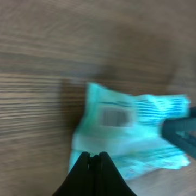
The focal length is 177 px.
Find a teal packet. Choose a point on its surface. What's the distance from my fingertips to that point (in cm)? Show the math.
Where the fingertips would meet: pixel (94, 160), depth ≈ 9.5 cm
Teal packet: pixel (130, 122), depth ≈ 15.3 cm
Ahead = object depth − fingertip depth = 15.3 − 9.5 = 5.8 cm
Right of the fingertips ≈ 3.1 cm
Down from the fingertips ≈ -1.3 cm
Straight-line distance = √(ahead² + right² + down²) = √(5.8² + 3.1² + (-1.3)²) = 6.7 cm
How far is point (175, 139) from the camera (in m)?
0.15
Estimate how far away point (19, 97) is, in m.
0.11
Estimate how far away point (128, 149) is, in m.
0.15
